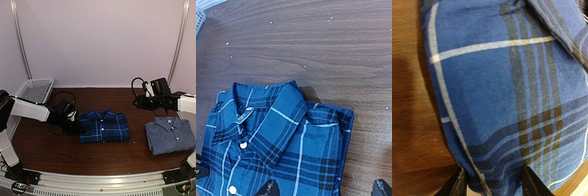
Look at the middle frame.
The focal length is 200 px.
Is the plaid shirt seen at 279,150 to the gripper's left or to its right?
left
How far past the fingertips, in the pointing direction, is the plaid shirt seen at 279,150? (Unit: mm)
127
